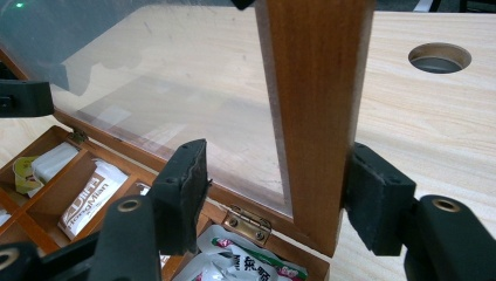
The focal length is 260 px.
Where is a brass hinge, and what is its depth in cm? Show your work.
Position in the image: (243, 223)
Opposite edges: (227, 215), (268, 235)
Apparent span = √((268 - 227)² + (235 - 215)²) = 46 px
Actual span ≈ 2.4 cm
Distance = focal length · actual span / apparent span = 260 · 2.4 / 46 = 13.6 cm
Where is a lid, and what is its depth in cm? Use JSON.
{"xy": [190, 77], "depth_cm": 7.5}
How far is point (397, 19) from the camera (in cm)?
30.1
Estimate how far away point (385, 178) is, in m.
0.068
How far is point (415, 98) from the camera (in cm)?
22.1
